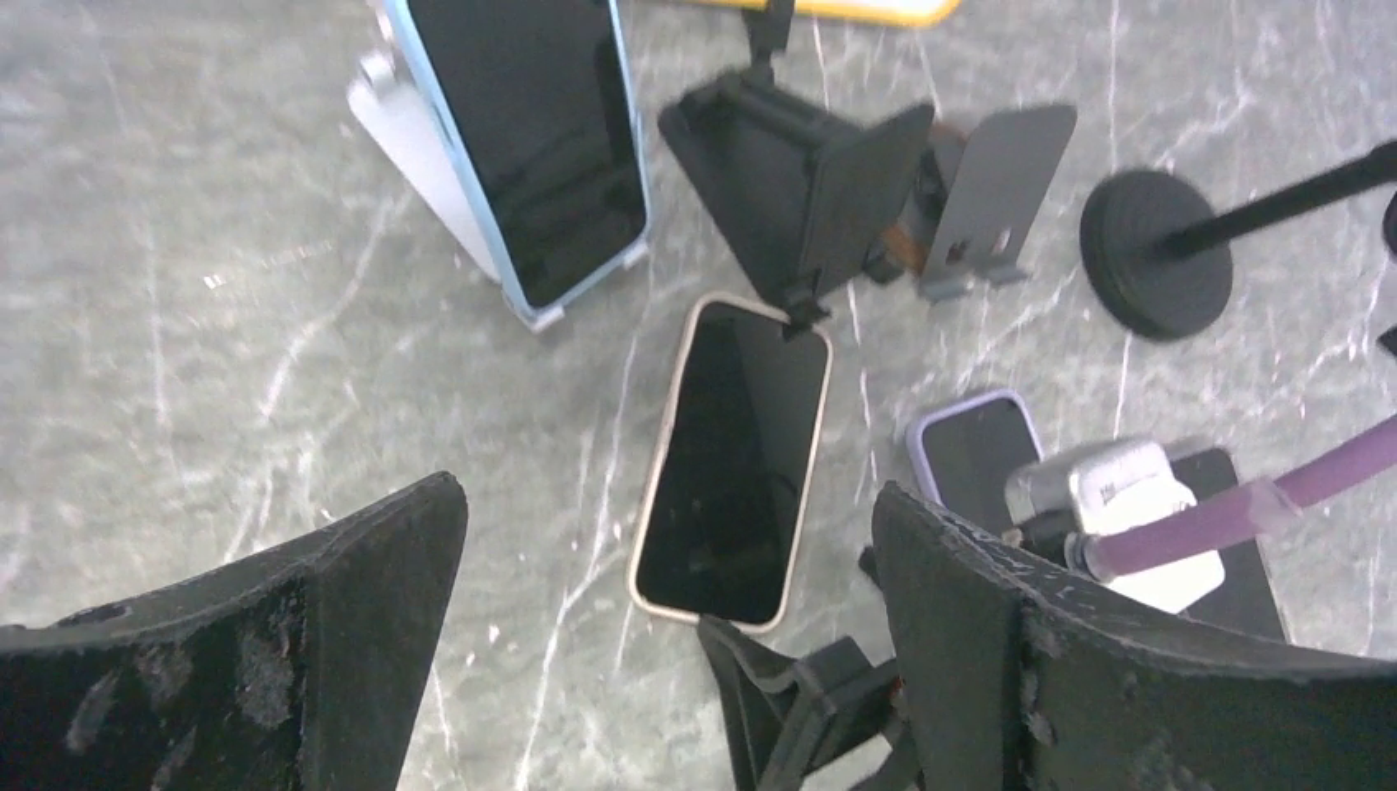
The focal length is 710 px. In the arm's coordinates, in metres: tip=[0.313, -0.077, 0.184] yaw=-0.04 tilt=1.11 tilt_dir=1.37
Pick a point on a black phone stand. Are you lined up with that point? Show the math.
Black phone stand: pixel (822, 193)
Where the gripper would land, going straight down: (558, 514)
Error right in the picture ≈ 0.090 m
Error up in the picture ≈ 0.128 m
Picture right, in the arm's axes = (cos(yaw), sin(yaw)) = (cos(-0.04), sin(-0.04)) = (0.999, -0.040)
Picture up, in the arm's axes = (-sin(yaw), cos(yaw)) = (0.040, 0.999)
Move = error right * picture right + error up * picture up = 0.090 * (0.999, -0.040) + 0.128 * (0.040, 0.999) = (0.095, 0.124) m
Target = tip + move = (0.313, -0.077) + (0.095, 0.124) = (0.408, 0.047) m
Length of the move = sqrt(0.095^2 + 0.124^2) = 0.156 m
Lined up (within 0.02 m)? 0.156 >= 0.02, so no
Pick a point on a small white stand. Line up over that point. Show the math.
Small white stand: pixel (391, 107)
Where the gripper would land, going straight down: (558, 514)
Error right in the picture ≈ -0.085 m
Error up in the picture ≈ 0.177 m
Picture right, in the arm's axes = (cos(yaw), sin(yaw)) = (cos(-0.04), sin(-0.04)) = (0.999, -0.040)
Picture up, in the arm's axes = (-sin(yaw), cos(yaw)) = (0.040, 0.999)
Move = error right * picture right + error up * picture up = -0.085 * (0.999, -0.040) + 0.177 * (0.040, 0.999) = (-0.078, 0.180) m
Target = tip + move = (0.313, -0.077) + (-0.078, 0.180) = (0.235, 0.103) m
Length of the move = sqrt((-0.078)^2 + 0.180^2) = 0.196 m
Lined up to begin with (within 0.02 m)? 0.196 >= 0.02, so no
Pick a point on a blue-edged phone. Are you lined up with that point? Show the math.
Blue-edged phone: pixel (516, 65)
Where the gripper would land, going straight down: (558, 514)
Error right in the picture ≈ -0.035 m
Error up in the picture ≈ 0.139 m
Picture right, in the arm's axes = (cos(yaw), sin(yaw)) = (cos(-0.04), sin(-0.04)) = (0.999, -0.040)
Picture up, in the arm's axes = (-sin(yaw), cos(yaw)) = (0.040, 0.999)
Move = error right * picture right + error up * picture up = -0.035 * (0.999, -0.040) + 0.139 * (0.040, 0.999) = (-0.029, 0.140) m
Target = tip + move = (0.313, -0.077) + (-0.029, 0.140) = (0.284, 0.063) m
Length of the move = sqrt((-0.029)^2 + 0.140^2) = 0.143 m
Lined up (within 0.02 m)? 0.143 >= 0.02, so no
